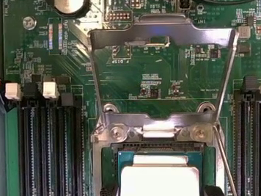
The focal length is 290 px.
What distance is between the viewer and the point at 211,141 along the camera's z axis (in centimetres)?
16.0

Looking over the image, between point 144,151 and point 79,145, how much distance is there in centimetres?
3.8

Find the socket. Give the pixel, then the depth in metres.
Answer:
[158, 147], 0.159 metres

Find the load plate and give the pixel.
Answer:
(160, 37)

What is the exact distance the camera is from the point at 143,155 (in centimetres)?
15.5

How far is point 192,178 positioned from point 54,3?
0.123m

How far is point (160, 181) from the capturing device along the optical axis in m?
0.143

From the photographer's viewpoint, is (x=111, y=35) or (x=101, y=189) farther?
(x=101, y=189)

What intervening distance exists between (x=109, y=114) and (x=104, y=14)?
0.058 m

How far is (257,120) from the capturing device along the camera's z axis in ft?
0.524

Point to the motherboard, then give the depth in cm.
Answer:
(144, 87), 16.8 cm

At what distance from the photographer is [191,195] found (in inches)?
5.56

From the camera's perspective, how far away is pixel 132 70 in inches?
6.63

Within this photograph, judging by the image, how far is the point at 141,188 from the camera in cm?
14.4

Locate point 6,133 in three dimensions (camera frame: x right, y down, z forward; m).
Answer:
(-0.073, 0.021, 0.169)

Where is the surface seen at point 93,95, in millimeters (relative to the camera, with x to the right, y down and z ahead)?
(-22, -2, 170)

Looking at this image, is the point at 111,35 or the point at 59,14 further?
the point at 59,14

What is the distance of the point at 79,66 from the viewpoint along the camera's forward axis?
170 mm

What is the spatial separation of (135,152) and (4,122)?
0.079m
